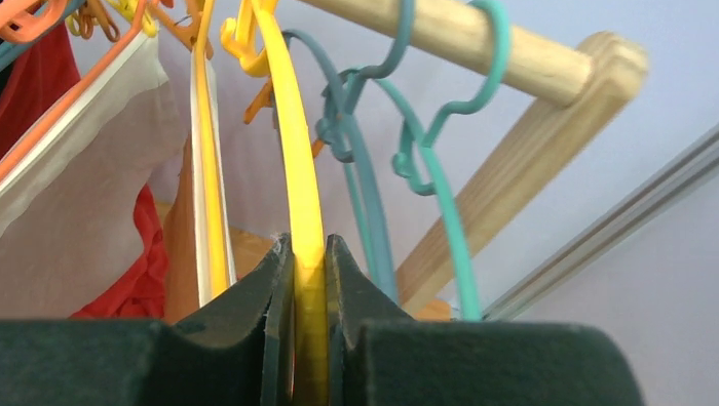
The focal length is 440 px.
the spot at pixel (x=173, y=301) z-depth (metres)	0.566
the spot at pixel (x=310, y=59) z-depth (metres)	0.535
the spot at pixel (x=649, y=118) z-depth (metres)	0.525
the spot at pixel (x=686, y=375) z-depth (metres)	0.485
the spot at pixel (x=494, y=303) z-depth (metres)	0.826
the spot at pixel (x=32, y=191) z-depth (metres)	0.292
